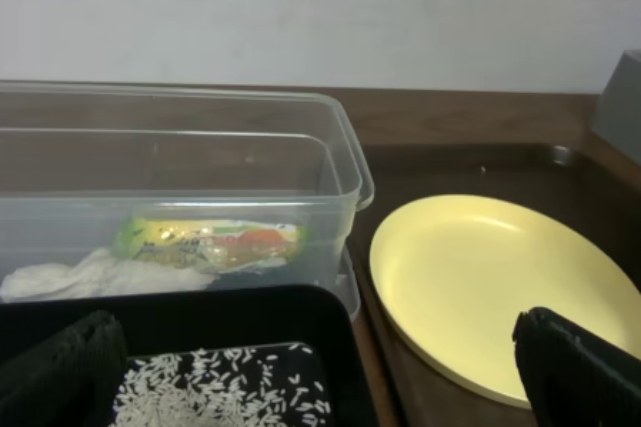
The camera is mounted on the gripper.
The side-to-side move that centers the gripper on the yellow plate at 477,260 is 121mm to the right.
Depth-wise, along the approach, the yellow plate at 477,260 lies in front of the fingers by 214mm.
